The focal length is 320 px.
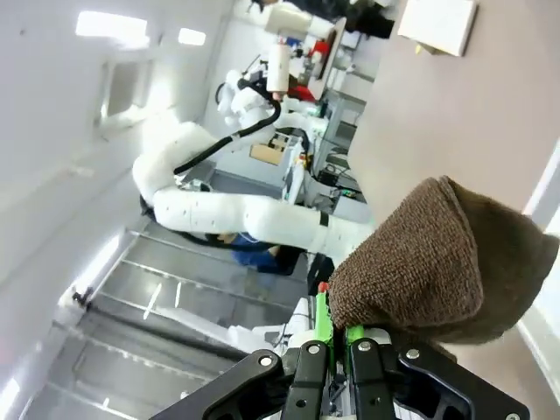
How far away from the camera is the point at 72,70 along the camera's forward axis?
176.7 cm

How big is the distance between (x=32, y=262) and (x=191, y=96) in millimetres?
3656

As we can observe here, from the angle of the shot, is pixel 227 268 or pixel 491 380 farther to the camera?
pixel 227 268

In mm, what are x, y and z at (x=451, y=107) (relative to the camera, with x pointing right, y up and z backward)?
(262, 168, -407)

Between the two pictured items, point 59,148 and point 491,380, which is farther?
point 59,148

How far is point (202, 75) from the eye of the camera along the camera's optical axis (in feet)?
16.08

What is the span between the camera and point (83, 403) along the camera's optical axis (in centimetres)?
212.0

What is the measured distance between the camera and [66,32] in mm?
1522

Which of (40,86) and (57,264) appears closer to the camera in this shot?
(40,86)

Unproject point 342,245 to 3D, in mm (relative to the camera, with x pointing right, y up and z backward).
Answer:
(175, -67, -820)

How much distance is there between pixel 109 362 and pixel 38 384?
0.77m

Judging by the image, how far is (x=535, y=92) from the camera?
23.4 cm

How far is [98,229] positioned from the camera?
292.5cm

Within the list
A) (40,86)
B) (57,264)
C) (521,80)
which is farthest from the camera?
(57,264)

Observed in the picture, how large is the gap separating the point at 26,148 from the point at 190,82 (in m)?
3.30

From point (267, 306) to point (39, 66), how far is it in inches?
126.42

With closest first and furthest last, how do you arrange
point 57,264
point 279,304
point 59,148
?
point 59,148
point 57,264
point 279,304

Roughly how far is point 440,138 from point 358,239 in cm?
43.4

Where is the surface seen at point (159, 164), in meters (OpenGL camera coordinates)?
(-0.301, 0.144, -0.785)

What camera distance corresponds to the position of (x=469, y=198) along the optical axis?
0.369 feet

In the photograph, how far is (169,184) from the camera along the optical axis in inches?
31.39

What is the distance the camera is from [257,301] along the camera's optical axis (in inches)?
141.25

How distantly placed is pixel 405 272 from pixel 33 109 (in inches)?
87.24
